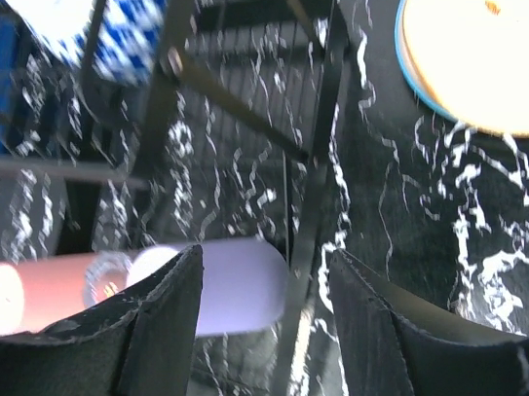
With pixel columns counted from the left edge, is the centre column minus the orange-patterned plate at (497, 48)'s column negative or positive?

Negative

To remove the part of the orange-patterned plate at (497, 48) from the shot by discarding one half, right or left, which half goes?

Right

